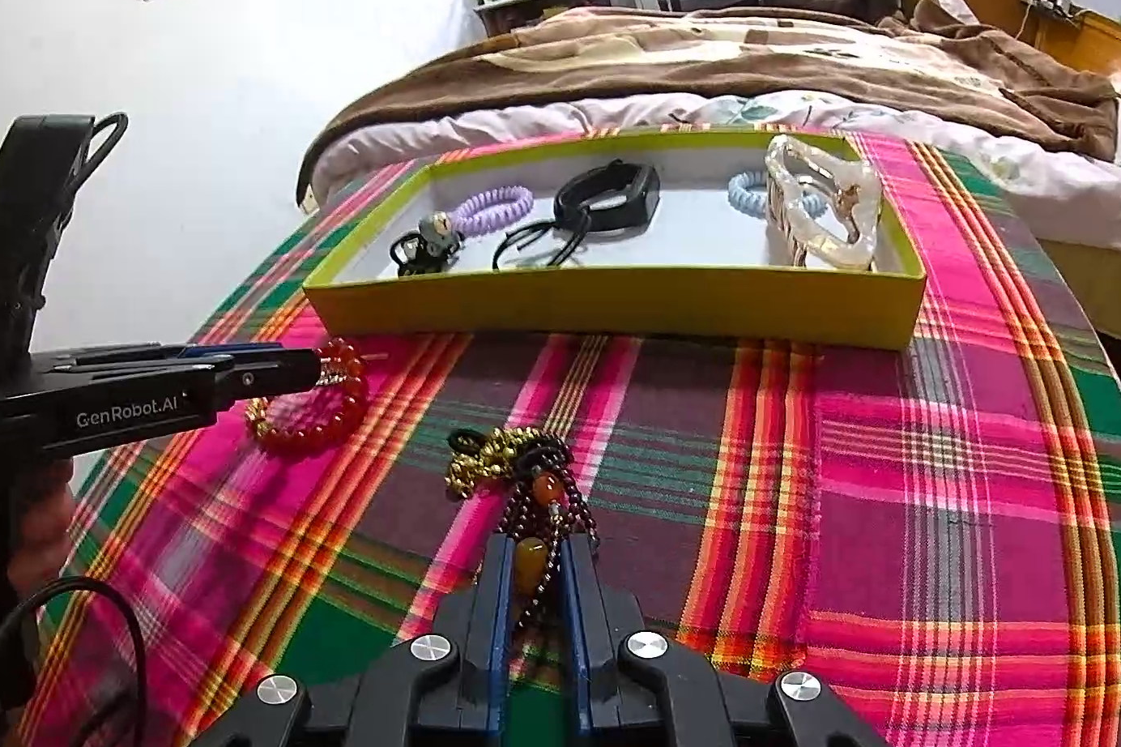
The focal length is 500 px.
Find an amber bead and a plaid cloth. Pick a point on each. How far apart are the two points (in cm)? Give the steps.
Amber bead: at (533, 552), depth ≈ 13.3 cm
Plaid cloth: at (933, 526), depth ≈ 10.8 cm
Gap across the image ≈ 11.7 cm
Depth gap = 13.3 - 10.8 = 2.5 cm
Total distance = √(gap across the image² + depth gap²) = √(11.7² + 2.5²) = 12.0 cm
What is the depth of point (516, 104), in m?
0.677
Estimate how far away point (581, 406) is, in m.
0.175
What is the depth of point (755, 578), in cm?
11.9
